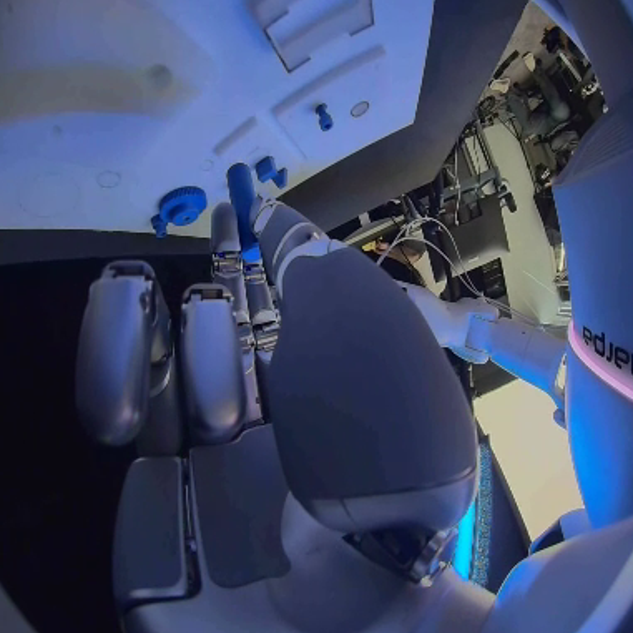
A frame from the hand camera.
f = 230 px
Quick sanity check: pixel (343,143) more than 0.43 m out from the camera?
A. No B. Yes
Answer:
A
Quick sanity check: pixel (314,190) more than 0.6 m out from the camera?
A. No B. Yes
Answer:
A
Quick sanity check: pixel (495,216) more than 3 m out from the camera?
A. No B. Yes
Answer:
A
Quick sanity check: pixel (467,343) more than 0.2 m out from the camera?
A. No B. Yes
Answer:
B
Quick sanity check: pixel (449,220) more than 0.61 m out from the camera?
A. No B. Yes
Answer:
B
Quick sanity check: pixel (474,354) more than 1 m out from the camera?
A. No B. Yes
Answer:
A
